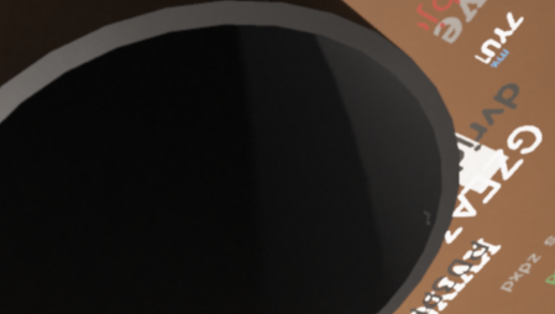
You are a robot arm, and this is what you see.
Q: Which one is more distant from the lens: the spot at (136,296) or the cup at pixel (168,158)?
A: I think the cup at pixel (168,158).
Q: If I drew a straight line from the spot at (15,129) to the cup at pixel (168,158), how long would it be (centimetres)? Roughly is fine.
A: I get 4 centimetres.
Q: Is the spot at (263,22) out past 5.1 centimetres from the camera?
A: Yes.
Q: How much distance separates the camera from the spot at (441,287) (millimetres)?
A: It's 330 millimetres away.
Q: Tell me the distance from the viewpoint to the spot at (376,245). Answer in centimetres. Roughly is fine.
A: Estimated at 14 centimetres.
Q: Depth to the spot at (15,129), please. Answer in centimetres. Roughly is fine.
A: Close to 16 centimetres.
